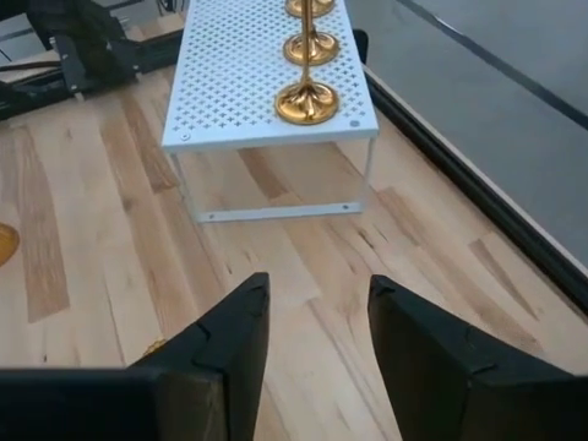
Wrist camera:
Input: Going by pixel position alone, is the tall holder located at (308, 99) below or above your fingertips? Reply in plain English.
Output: In the photo, the tall holder located at (308, 99) is above the fingertips.
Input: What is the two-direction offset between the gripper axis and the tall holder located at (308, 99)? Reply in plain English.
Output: The sideways and vertical offset from the gripper's axis to the tall holder located at (308, 99) is 1.6 centimetres right and 3.1 centimetres up.
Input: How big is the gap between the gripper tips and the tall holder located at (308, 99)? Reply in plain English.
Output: The tall holder located at (308, 99) is located 32.9 centimetres from the end effector's fingertips.
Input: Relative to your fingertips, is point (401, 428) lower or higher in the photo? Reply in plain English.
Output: Point (401, 428) is lower in the photo.
